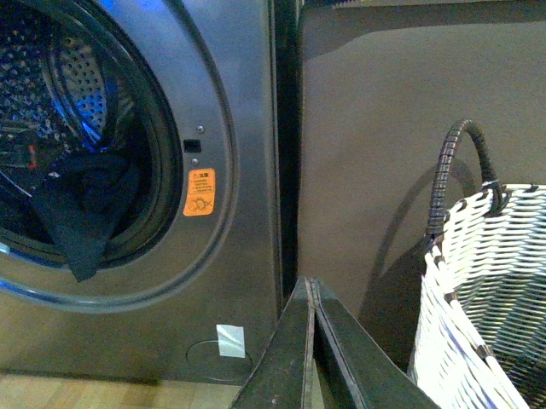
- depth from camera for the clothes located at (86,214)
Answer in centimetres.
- ~45.7 cm
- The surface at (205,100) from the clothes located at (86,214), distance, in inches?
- ~9.8 in
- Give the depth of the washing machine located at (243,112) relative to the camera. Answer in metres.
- ~0.337 m
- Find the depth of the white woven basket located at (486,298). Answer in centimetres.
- ~43.7 cm
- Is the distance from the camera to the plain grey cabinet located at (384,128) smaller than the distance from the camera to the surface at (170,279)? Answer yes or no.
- Yes
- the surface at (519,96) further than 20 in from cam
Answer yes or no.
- No
